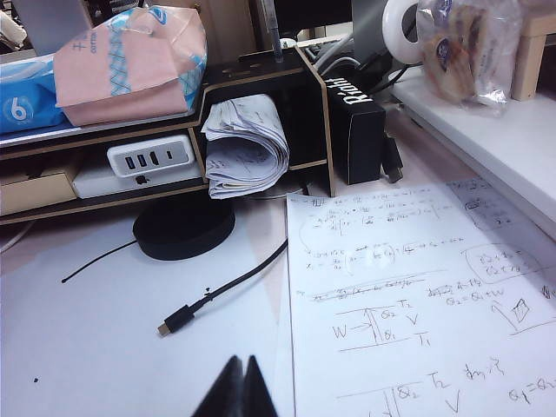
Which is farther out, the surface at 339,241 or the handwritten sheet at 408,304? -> The surface at 339,241, by depth.
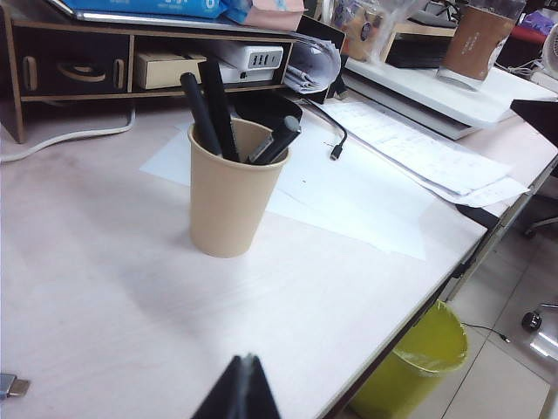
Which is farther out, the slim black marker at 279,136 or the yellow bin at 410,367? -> The yellow bin, by depth.
